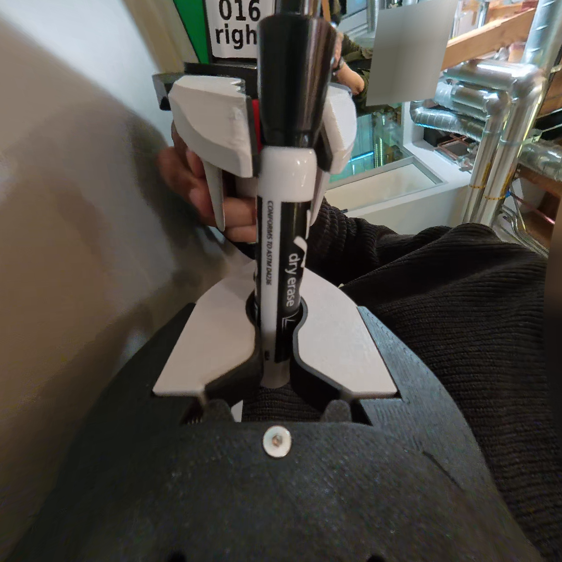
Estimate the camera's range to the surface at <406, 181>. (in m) ~3.366 metres
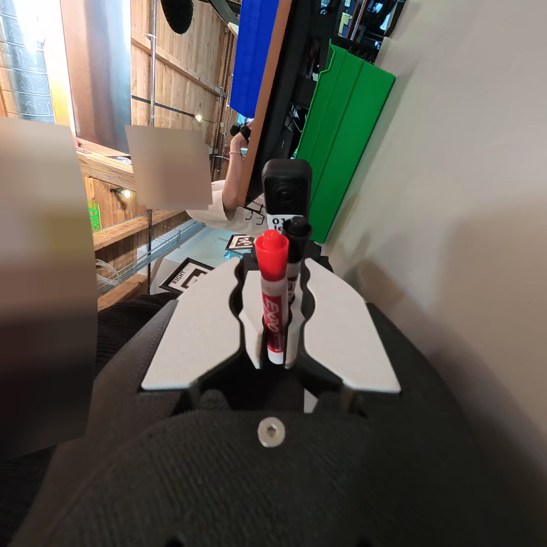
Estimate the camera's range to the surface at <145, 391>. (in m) ~0.062 metres
